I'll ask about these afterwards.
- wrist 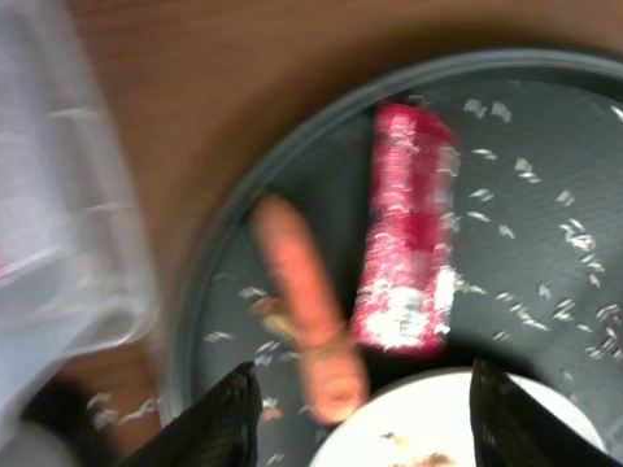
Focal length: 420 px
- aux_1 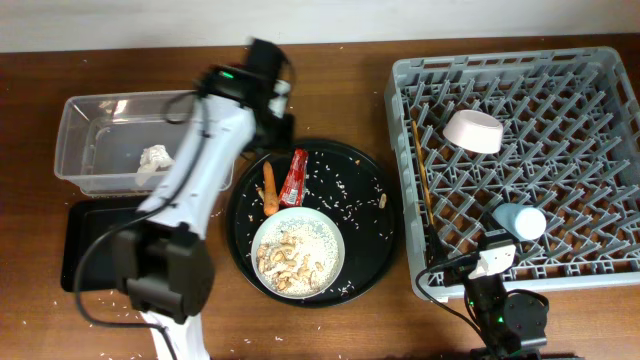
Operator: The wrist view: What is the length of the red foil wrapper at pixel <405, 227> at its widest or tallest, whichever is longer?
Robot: I'd guess 12.3 centimeters.
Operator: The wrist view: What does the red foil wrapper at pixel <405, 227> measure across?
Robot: Best guess: 4.0 centimeters.
